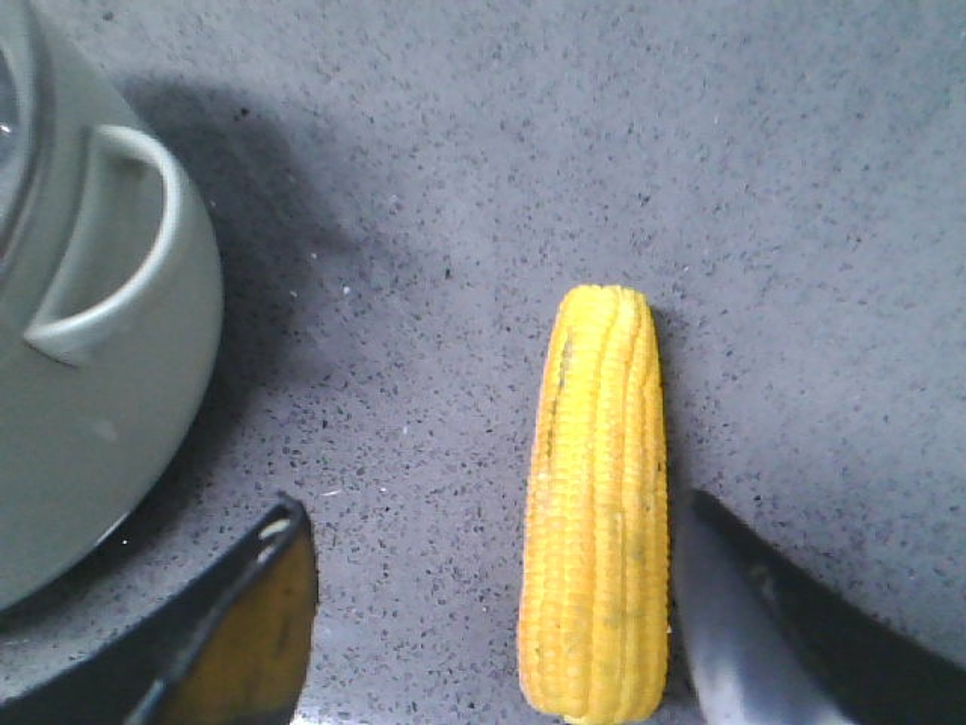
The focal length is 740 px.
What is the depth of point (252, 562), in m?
0.094
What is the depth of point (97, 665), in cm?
7.4
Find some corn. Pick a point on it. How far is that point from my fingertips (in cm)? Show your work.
Where the fingertips would meet: at (493, 547), depth ≈ 11.7 cm
Corn: at (592, 635), depth ≈ 23.4 cm
Ahead = object depth − fingertip depth = 23.4 − 11.7 = 11.7 cm
Right of the fingertips ≈ 3.2 cm
Down from the fingertips ≈ 5.9 cm
Straight-line distance = √(ahead² + right² + down²) = √(11.7² + 3.2² + 5.9²) = 13.5 cm
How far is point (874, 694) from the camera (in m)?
0.065
